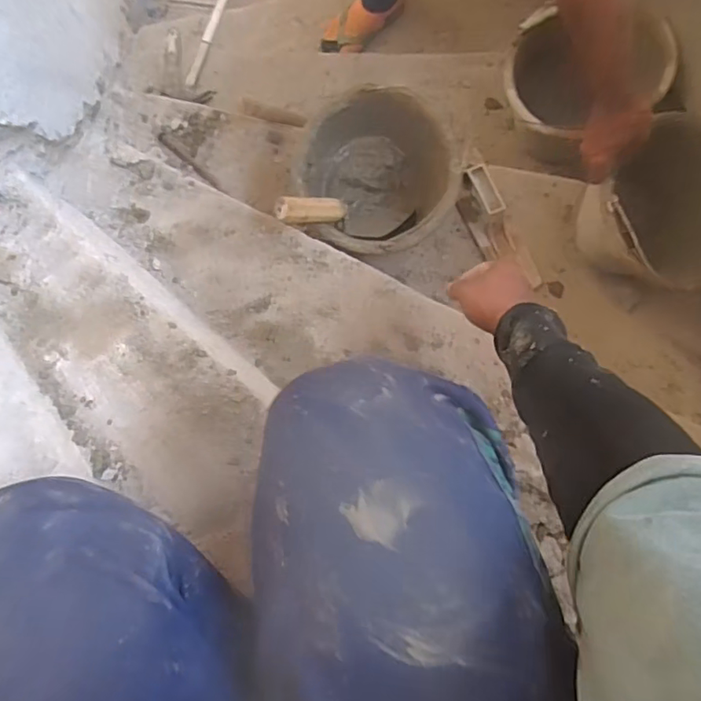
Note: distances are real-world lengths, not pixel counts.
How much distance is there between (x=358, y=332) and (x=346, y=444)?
0.507 metres

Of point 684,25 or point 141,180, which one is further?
point 684,25

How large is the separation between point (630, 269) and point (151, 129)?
86.3 centimetres

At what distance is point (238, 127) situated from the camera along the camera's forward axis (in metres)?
1.028

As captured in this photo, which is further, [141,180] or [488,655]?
[141,180]

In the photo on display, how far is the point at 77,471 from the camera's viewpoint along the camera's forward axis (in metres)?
0.608

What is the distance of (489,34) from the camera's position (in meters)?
1.381

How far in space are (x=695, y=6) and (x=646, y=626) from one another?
1.091 meters

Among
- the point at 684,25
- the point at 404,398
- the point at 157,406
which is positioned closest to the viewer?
the point at 404,398

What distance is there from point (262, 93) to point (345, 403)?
1087 millimetres

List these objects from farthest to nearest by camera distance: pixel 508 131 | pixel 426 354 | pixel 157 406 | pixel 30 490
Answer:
pixel 508 131, pixel 426 354, pixel 157 406, pixel 30 490

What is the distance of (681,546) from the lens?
10.62 inches

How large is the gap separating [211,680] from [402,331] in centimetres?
54.3

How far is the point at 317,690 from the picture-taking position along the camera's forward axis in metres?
0.311

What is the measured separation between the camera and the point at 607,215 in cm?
78.7

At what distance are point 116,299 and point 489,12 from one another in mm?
1281

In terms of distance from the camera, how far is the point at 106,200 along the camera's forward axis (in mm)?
816

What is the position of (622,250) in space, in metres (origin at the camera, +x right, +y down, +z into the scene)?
(0.393, -0.145, 0.790)

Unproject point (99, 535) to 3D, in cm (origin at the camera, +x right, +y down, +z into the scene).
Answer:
(-16.2, 12.0, 35.3)

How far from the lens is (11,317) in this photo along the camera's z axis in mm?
637

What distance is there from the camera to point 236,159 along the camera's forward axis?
102.6 cm

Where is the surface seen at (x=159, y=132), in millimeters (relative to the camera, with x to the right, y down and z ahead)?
(-355, -405, 1016)

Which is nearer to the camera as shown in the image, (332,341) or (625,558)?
(625,558)
